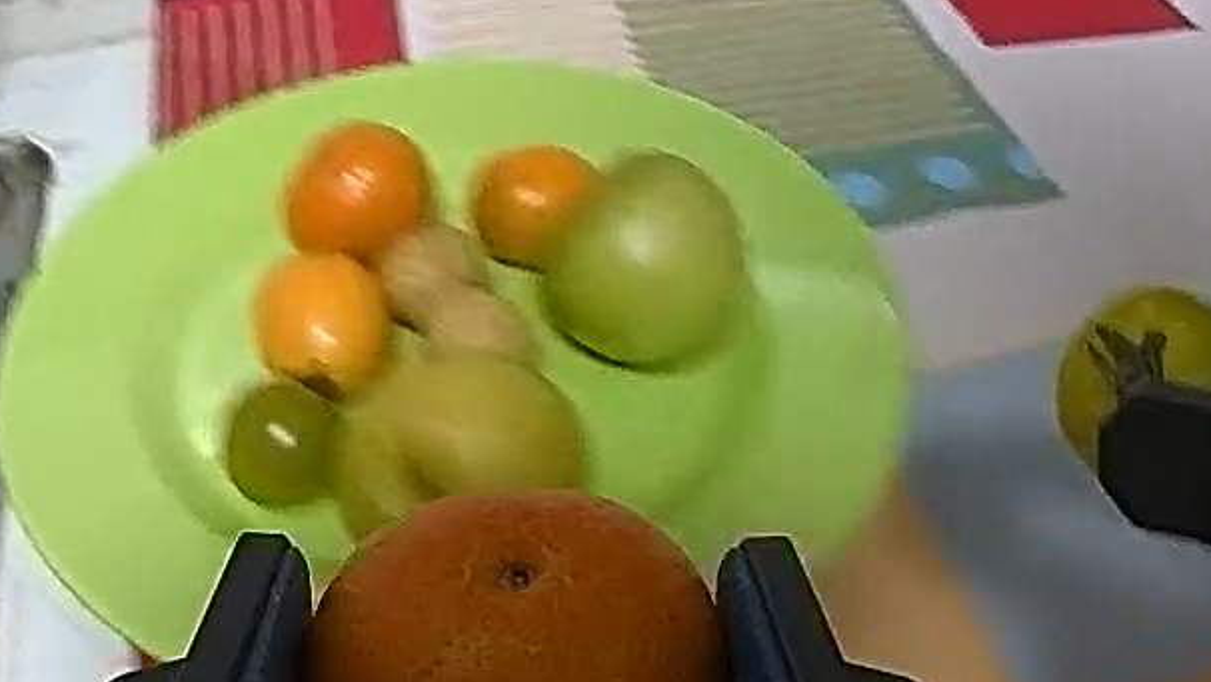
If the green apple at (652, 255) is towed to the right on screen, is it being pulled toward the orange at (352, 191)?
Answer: no
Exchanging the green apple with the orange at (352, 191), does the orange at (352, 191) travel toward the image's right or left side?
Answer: right
